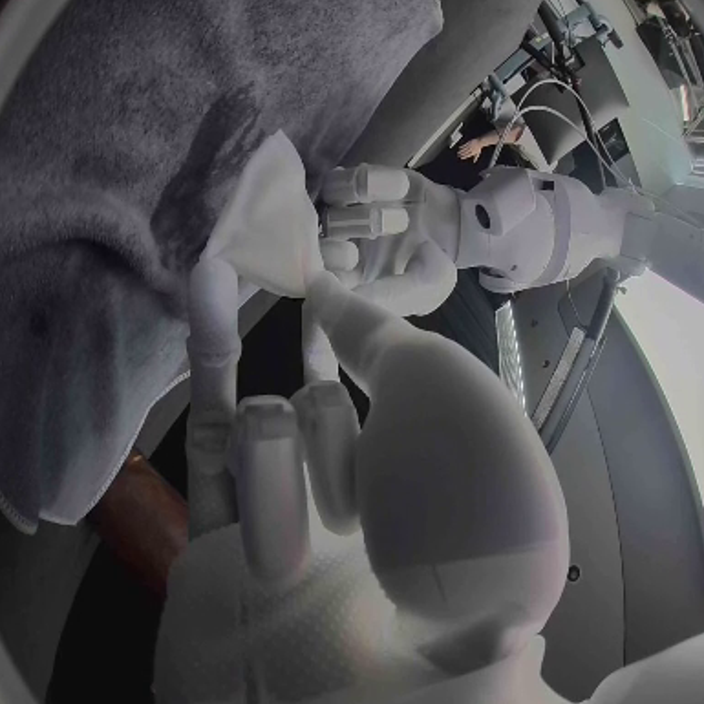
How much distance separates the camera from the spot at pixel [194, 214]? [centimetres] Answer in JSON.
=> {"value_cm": 10.5}
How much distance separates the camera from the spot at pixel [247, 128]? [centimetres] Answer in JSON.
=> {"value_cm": 9.4}
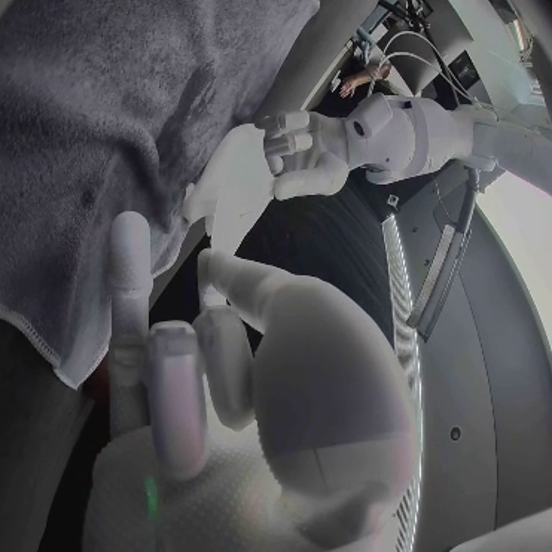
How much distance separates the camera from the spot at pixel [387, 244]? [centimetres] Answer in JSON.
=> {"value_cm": 225.5}
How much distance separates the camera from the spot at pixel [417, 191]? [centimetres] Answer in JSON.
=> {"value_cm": 224.6}
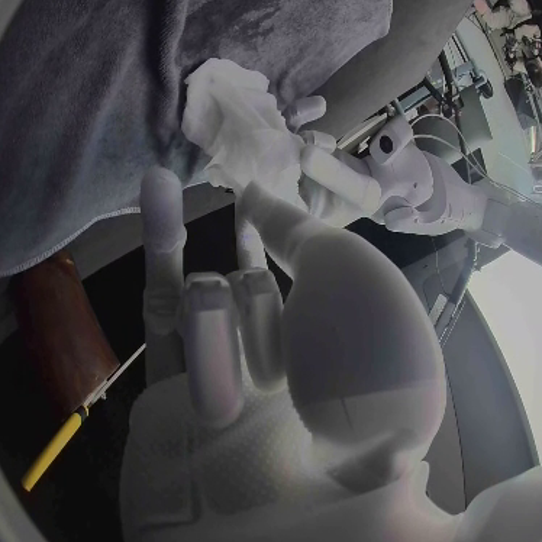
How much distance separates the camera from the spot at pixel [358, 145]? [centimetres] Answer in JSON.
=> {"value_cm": 156.4}
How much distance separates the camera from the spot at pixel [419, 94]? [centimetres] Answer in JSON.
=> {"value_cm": 73.6}
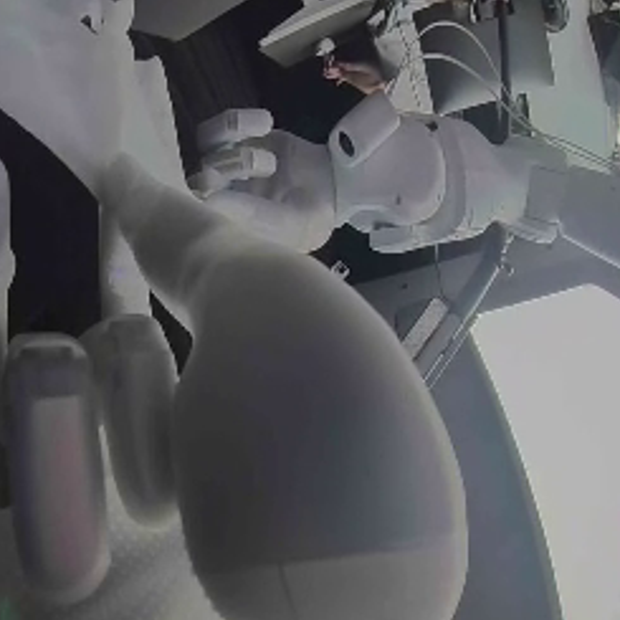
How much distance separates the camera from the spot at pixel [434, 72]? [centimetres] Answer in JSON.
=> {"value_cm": 124.1}
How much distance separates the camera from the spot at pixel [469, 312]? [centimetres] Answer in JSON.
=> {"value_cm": 77.5}
